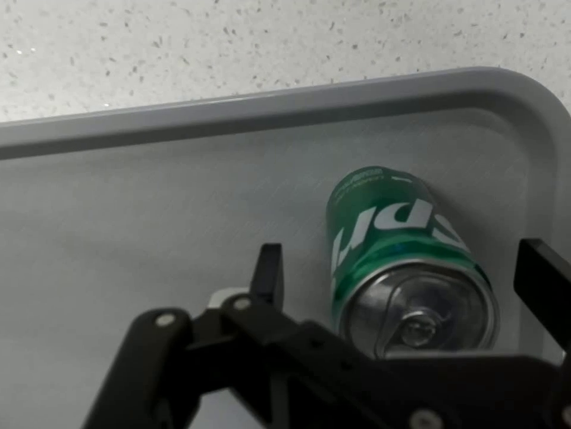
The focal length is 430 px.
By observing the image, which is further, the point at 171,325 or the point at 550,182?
the point at 550,182

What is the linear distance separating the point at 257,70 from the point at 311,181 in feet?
0.207

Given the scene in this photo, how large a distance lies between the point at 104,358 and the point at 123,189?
0.386ft

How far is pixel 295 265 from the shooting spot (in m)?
0.254

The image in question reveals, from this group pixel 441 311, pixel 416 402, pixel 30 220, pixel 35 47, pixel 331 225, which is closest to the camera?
pixel 416 402

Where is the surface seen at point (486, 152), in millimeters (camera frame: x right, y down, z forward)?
(106, -33, 222)

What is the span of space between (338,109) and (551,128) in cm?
10.3

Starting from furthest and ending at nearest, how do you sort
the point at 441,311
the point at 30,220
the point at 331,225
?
the point at 30,220
the point at 331,225
the point at 441,311

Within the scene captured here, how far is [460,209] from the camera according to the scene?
23.4cm

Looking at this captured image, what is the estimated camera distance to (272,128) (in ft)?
0.743

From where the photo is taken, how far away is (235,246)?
253 millimetres

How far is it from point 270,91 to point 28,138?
0.121 meters

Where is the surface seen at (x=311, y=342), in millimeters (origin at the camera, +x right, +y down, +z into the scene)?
(6, 27, 92)

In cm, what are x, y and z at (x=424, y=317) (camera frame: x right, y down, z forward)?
(4.6, 3.4, 14.1)

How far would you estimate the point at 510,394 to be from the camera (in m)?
0.080

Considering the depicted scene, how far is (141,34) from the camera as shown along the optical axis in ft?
0.714

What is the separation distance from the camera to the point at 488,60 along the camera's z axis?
0.208 metres

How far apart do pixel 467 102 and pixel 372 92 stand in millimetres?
50

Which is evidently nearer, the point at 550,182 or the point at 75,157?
the point at 550,182

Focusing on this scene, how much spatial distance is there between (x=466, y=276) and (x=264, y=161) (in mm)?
129

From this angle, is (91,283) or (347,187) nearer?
(347,187)

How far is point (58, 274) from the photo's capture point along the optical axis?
0.880ft

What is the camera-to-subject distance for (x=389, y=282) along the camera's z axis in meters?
0.139
